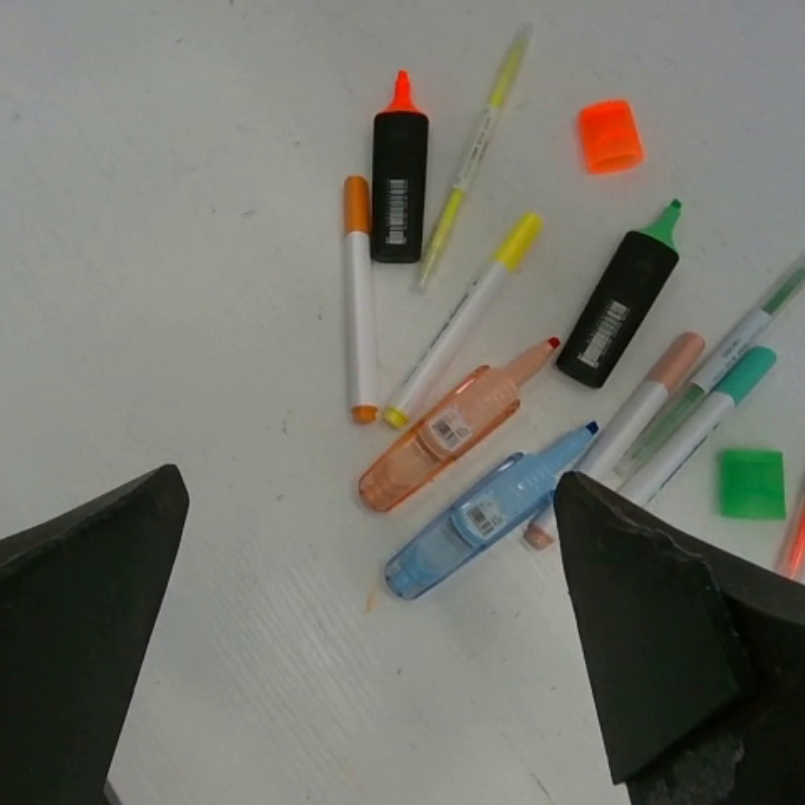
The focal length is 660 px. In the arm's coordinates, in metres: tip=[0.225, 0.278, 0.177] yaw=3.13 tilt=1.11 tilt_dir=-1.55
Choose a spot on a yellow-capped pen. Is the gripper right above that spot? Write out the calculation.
Yellow-capped pen: pixel (514, 59)
Where the gripper would land: (401, 523)
Gap right in the image: about 0.057 m
Gap up in the image: about 0.236 m
Image right, in the arm's axes = (cos(yaw), sin(yaw)) = (cos(3.13), sin(3.13)) = (-1.000, 0.012)
Image up, in the arm's axes = (-sin(yaw), cos(yaw)) = (-0.012, -1.000)
Move = gap right * image right + gap up * image up = 0.057 * (-1.000, 0.012) + 0.236 * (-0.012, -1.000) = (-0.060, -0.235) m
Goal = tip + move = (0.225, 0.278) + (-0.060, -0.235) = (0.165, 0.043) m
Length of the move = sqrt((-0.060)^2 + (-0.235)^2) = 0.243 m
Lined up (within 0.02 m)? 0.243 >= 0.02, so no
